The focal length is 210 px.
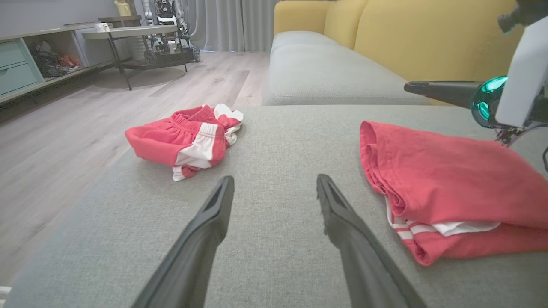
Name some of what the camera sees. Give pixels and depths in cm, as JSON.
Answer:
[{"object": "garment", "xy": [441, 171], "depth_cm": 23.9}]

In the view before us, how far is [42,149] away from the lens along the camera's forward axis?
105.7cm

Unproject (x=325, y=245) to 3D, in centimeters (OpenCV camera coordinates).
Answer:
(5.3, 9.9, 21.0)

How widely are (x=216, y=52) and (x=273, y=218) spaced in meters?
3.530

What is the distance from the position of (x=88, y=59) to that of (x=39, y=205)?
1.679 m

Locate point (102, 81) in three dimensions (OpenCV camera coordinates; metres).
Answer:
(-1.702, -0.657, 2.042)

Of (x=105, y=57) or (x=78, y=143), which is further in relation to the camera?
(x=105, y=57)

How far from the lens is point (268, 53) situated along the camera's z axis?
3.169 metres

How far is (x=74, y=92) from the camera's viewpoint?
71.05 inches

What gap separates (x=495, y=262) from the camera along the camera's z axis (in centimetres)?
19.1

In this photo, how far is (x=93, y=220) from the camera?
0.249 meters

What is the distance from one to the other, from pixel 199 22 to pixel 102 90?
82.30 inches

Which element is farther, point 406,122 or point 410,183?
point 406,122

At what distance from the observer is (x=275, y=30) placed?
101.71 inches

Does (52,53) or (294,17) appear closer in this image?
(52,53)

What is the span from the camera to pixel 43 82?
1.487 metres

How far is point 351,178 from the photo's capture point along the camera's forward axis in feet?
0.906

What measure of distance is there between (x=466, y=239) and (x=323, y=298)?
149 millimetres
